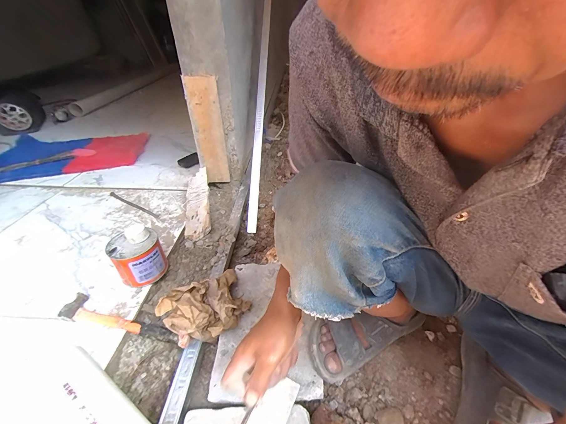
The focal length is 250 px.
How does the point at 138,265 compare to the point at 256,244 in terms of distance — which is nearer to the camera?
the point at 138,265

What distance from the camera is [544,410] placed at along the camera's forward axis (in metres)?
0.335

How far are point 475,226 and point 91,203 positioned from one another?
98.6 centimetres

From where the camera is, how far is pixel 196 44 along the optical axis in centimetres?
66.2

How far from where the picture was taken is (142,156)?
1060 mm

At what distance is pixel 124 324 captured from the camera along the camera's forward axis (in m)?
0.474

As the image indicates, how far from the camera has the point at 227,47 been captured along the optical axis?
0.686 m

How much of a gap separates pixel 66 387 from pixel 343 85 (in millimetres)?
505

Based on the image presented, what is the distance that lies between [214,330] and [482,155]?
1.575 feet

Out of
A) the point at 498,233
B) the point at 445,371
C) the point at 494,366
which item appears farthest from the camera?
the point at 445,371

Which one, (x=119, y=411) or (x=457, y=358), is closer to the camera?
(x=119, y=411)

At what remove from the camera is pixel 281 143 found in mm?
1282

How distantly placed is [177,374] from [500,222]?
0.522 meters

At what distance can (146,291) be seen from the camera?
1.804 ft

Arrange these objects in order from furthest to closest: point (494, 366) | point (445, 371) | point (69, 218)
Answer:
point (69, 218), point (445, 371), point (494, 366)

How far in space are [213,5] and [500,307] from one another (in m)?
0.824

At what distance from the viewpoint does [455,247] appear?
238 millimetres

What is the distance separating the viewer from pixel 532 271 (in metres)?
0.184

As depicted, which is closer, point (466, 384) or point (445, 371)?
point (466, 384)

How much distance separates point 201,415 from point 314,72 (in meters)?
0.510

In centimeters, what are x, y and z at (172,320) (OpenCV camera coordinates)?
(-18.7, 18.5, 42.8)

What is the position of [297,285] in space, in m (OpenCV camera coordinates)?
(0.013, 0.066, 0.224)

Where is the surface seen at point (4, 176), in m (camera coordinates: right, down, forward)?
(-1.027, -0.130, 0.930)
